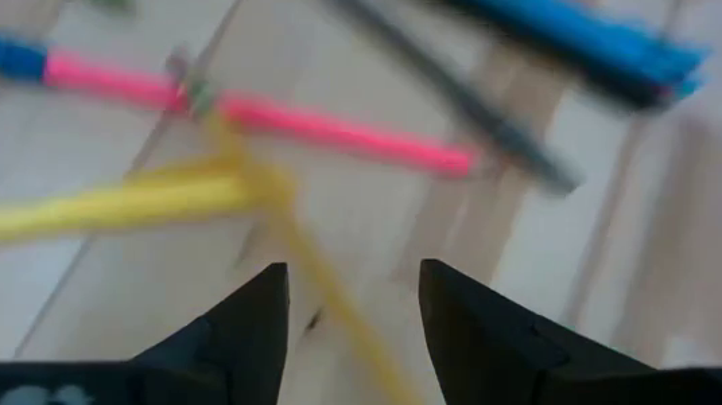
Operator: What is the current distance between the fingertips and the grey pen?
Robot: 103 millimeters
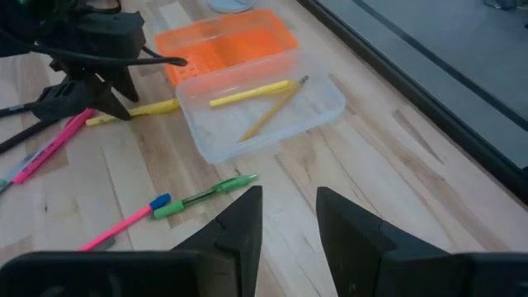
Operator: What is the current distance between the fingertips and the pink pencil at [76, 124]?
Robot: 392 millimeters
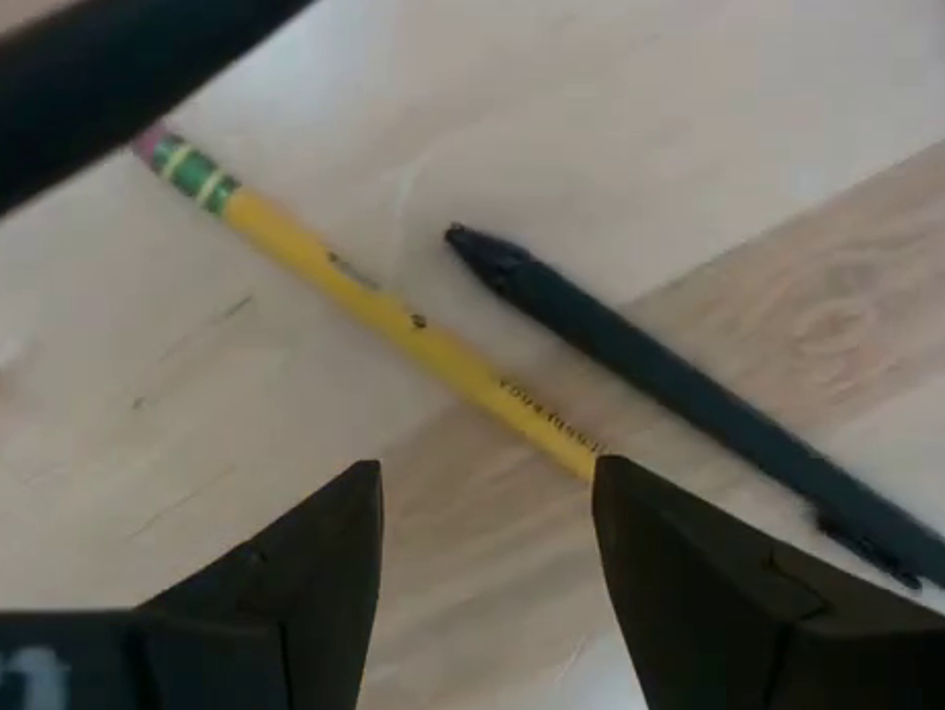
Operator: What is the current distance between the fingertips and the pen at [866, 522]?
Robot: 92 millimeters
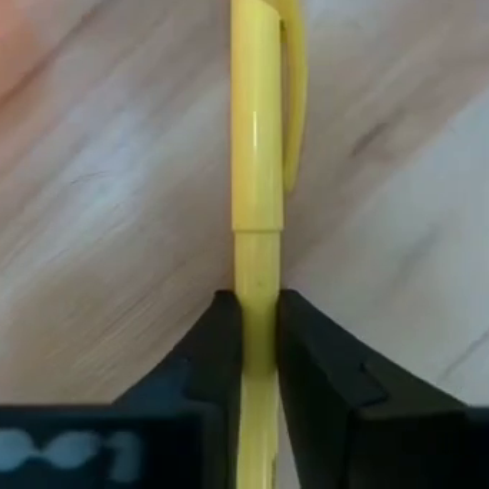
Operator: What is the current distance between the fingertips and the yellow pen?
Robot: 63 millimeters
